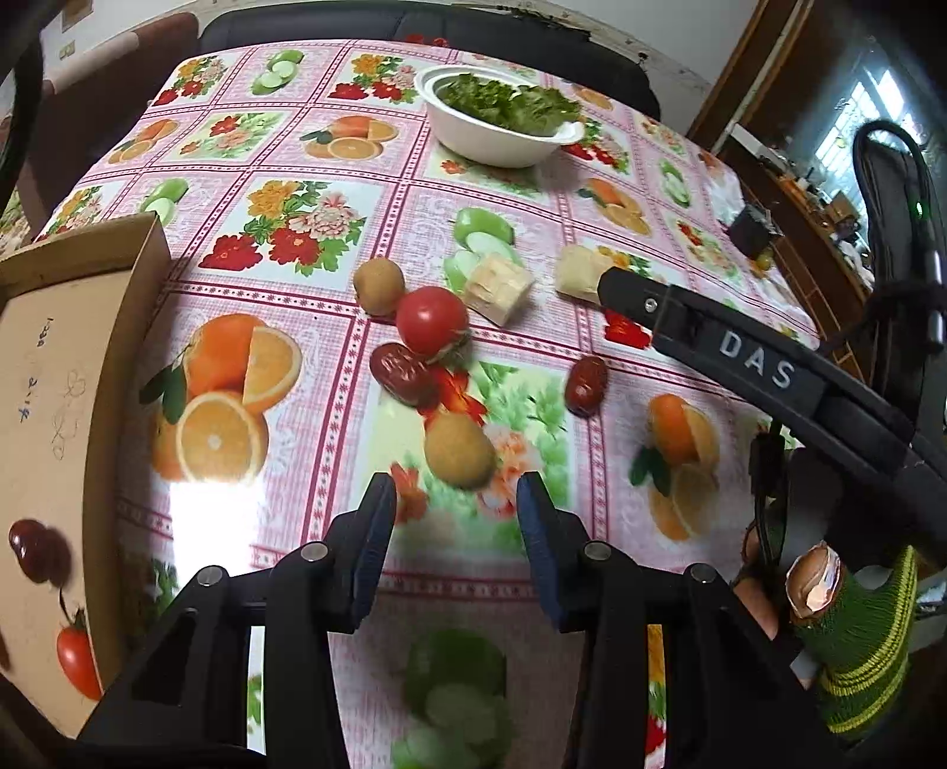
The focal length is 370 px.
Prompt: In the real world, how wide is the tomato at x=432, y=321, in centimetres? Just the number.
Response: 3.1

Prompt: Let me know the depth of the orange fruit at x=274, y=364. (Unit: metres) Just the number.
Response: 0.151

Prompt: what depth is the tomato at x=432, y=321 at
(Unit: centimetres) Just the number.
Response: 15.0

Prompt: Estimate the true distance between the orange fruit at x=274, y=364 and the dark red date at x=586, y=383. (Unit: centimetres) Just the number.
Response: 14.5

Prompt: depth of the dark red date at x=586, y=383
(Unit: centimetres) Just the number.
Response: 16.4

